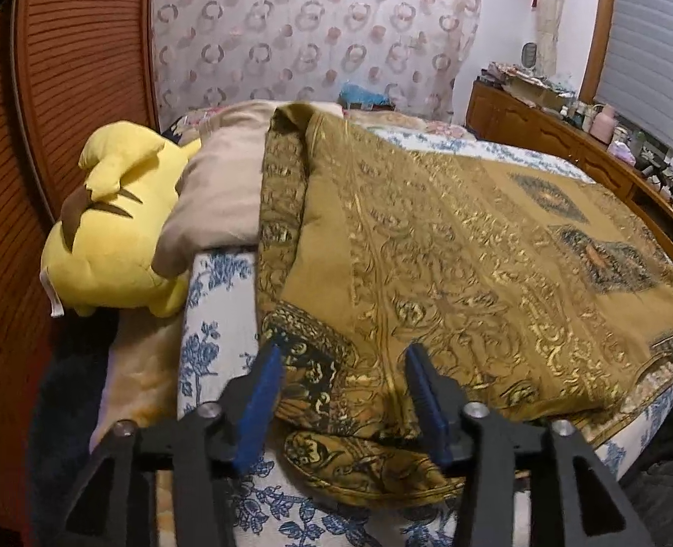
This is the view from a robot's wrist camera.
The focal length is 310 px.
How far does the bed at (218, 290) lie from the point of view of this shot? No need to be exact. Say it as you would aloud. Eighteen centimetres.
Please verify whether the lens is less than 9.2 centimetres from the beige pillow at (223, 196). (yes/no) No.
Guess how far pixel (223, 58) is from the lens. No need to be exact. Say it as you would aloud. One hundred fifty-three centimetres.
